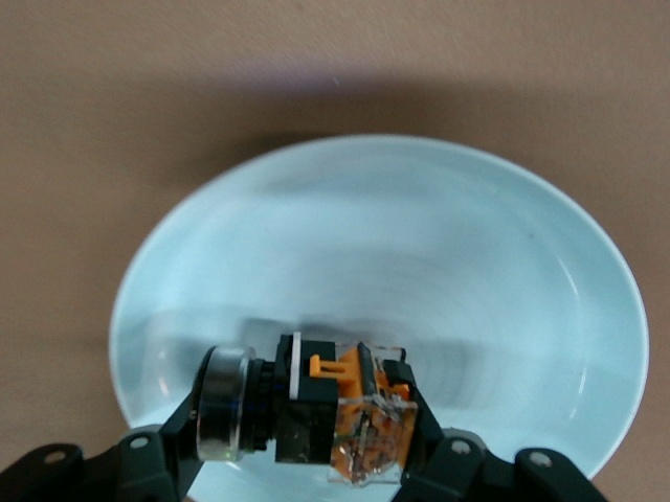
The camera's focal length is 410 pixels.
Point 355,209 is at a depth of 13.0 cm.
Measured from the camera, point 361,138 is 11.1 cm away.
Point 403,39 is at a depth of 11.3 cm.
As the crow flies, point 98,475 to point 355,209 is 10.2 cm.
